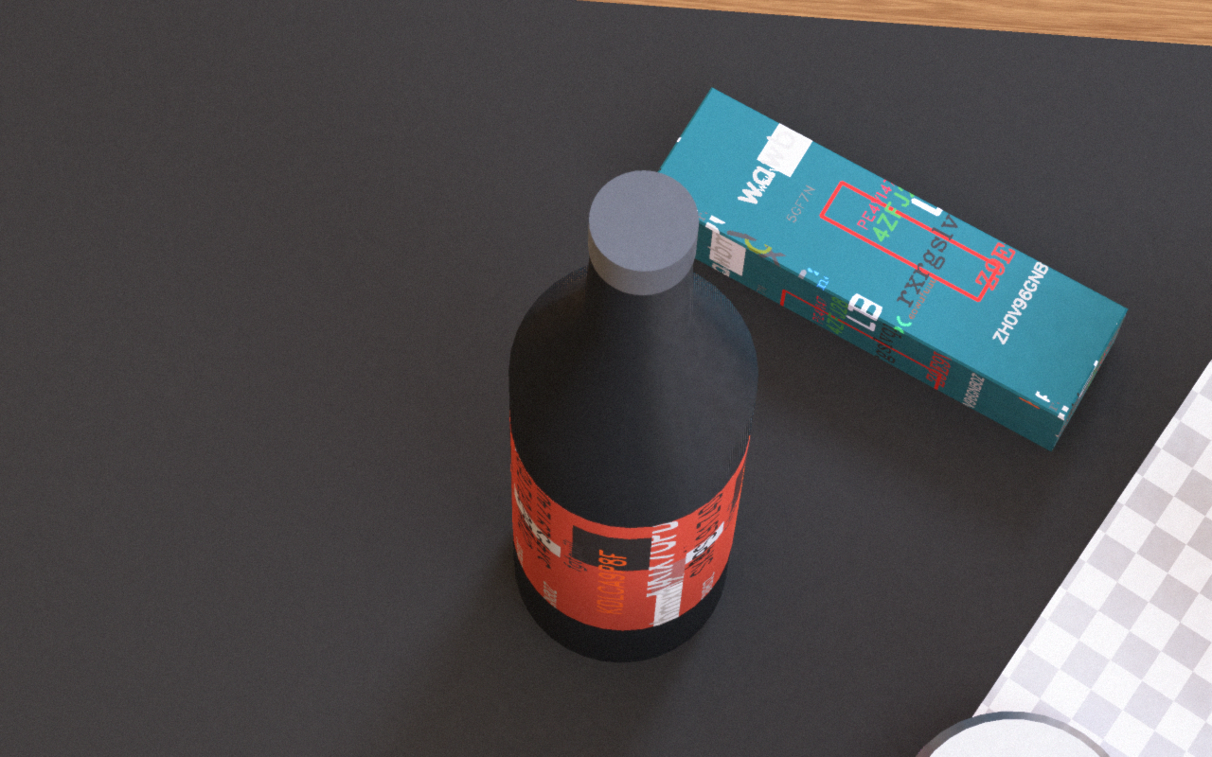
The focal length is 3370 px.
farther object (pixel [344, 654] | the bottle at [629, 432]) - pixel [344, 654]
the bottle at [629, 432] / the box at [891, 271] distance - 23.7 cm
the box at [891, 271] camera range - 120.3 cm
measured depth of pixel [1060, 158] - 125.7 cm
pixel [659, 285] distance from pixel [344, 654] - 30.8 cm
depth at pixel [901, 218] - 121.0 cm
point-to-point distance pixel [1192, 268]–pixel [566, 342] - 34.4 cm
